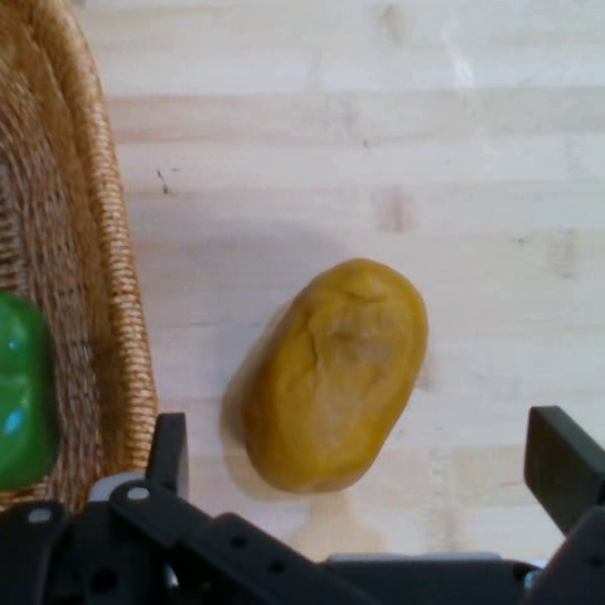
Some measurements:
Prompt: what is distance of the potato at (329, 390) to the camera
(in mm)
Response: About 265 millimeters.

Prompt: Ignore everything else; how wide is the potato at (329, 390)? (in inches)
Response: Best guess: 2.1 inches.

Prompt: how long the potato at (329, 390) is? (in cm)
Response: Probably 9.1 centimeters.

